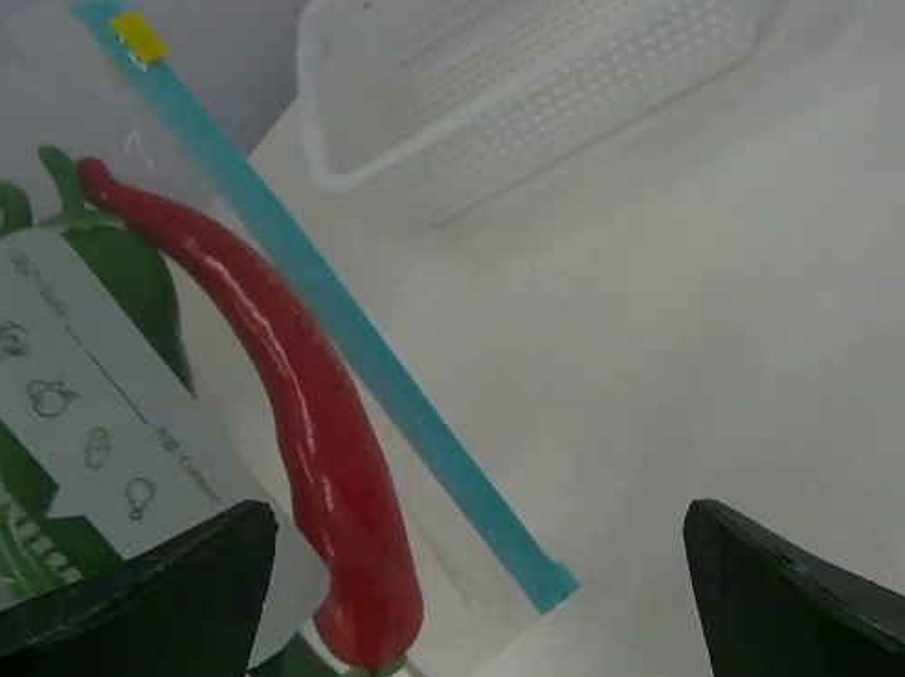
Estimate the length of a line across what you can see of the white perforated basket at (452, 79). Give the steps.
Physical size ~ 27.9 cm
Opposite edges: (300, 96), (672, 96)
Apparent size = 672 - 300 = 372 px
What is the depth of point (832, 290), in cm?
40.5
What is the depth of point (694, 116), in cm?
50.2
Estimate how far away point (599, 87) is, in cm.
47.7
